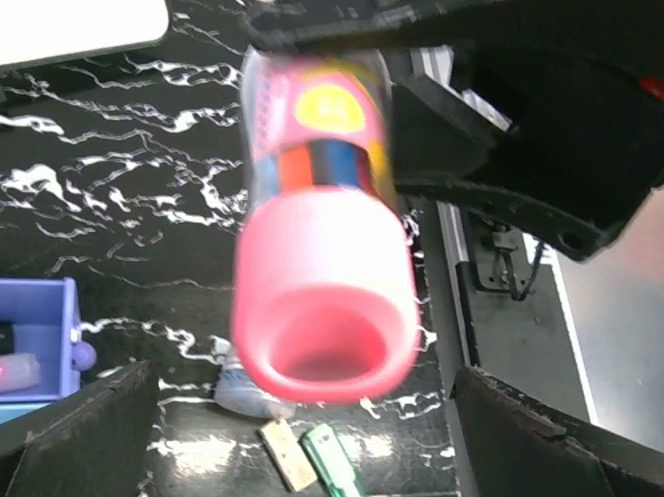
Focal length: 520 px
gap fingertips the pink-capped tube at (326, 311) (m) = 0.048
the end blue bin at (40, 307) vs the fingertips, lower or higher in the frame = higher
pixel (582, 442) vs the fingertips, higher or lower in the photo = lower
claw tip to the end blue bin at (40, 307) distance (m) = 0.267
